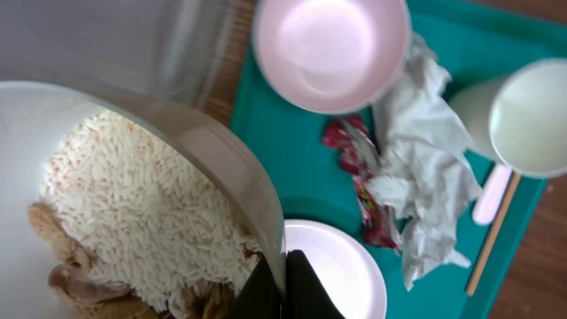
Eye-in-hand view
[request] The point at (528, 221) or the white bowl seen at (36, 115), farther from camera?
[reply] the point at (528, 221)
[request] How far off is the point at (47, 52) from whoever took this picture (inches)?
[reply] 11 inches
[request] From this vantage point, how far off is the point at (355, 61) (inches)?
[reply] 10 inches
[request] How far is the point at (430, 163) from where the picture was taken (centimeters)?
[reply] 20 centimeters
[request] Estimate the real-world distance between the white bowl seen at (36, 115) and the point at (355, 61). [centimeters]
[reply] 24 centimeters
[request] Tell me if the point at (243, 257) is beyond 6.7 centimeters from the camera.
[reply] yes
